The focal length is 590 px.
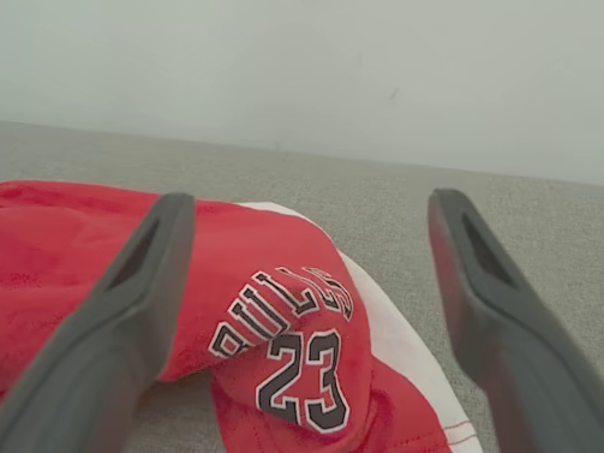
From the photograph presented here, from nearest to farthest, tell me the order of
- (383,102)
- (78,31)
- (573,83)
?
(573,83) < (383,102) < (78,31)

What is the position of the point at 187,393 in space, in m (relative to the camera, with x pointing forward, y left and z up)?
(0.239, 0.045, -0.066)

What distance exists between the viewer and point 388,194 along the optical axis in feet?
1.256

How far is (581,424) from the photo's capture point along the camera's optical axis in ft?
0.216

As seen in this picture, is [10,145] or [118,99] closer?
[10,145]

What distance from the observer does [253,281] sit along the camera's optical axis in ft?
0.644

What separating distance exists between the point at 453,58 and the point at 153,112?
1.085ft

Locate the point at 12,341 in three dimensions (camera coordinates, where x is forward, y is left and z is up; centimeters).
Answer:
(19.8, 9.5, -3.7)

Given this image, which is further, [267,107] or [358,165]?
[267,107]

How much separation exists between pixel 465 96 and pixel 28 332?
0.451 meters

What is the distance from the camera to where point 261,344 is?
19.7 cm

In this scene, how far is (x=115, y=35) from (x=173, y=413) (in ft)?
1.633

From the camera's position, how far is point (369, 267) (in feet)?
1.007

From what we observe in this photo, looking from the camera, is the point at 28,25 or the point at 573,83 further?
the point at 28,25

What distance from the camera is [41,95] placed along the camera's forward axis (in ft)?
2.247

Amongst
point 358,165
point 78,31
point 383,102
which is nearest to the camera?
point 358,165

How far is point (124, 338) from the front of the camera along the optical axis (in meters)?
0.083

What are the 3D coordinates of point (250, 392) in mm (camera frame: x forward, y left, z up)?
(203, 17, -56)

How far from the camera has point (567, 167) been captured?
1.782 feet

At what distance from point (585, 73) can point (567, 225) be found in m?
0.227

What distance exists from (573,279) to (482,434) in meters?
0.118

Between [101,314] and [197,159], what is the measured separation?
0.365 m

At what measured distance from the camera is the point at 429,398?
21.4 cm
